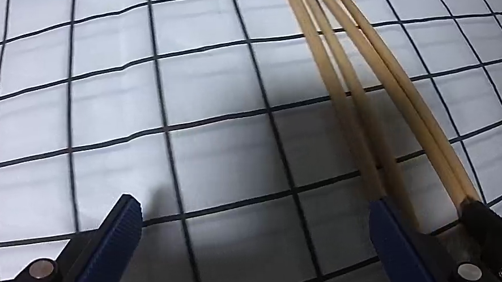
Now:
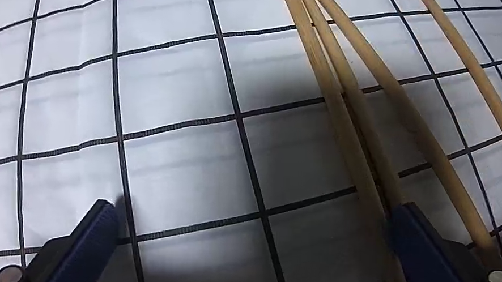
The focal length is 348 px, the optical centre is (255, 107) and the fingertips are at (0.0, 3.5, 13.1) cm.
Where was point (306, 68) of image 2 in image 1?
[316, 71]
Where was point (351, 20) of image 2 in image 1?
[358, 28]
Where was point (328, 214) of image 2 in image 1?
[342, 192]
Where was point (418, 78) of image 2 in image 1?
[416, 78]
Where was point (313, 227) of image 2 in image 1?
[332, 203]
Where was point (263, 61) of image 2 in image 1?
[285, 64]
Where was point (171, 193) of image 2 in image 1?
[213, 176]
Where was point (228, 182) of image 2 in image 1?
[260, 166]
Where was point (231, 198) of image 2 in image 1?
[264, 179]
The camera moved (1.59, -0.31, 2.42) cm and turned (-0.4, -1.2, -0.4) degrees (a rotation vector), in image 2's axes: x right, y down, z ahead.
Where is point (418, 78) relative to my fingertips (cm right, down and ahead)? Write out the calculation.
Same point in image 1: (416, 78)
Lens distortion: too large to triangulate
Estimated depth ≈ 14.9 cm
Right of the camera ≈ 7.6 cm
Down from the camera ≈ -1.4 cm
From the fingertips = (right, down, depth) − fingertips = (7.6, -1.4, 14.9) − (0.0, 3.5, 13.1) = (7.6, -4.9, 1.8) cm
Would the fingertips close on that exact spot? no
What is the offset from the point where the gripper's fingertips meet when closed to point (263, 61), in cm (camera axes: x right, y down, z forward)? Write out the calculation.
Same point in image 1: (285, 64)
Lens distortion: small
Without the rotation = (285, 64) rotated by (0.4, 1.2, 0.4) degrees = (293, 62)
Parallax in x = 293 − 263 = 30 px
Pixels from centre = 293 − 255 = 38 px
Depth = (focal length × move right − pixels from centre × move ahead) ÷ parallax = (348 × 1.59 − 38 × 2.42) ÷ 30 = (553.32 − 91.96) ÷ 30 = 461.36 ÷ 30 = 15.4 cm
Right of the camera = (x − centre x) × depth ÷ focal length = (263 − 255) × 15.4 ÷ 348 = 0.4 cm
Down from the camera = (y − centre y) × depth ÷ focal length = (61 − 107) × 15.4 ÷ 348 = -2.0 cm
From the fingertips = (right, down, depth) − fingertips = (0.4, -2.0, 15.4) − (0.0, 3.5, 13.1) = (0.4, -5.5, 2.3) cm
Would the fingertips close on that exact spot? no
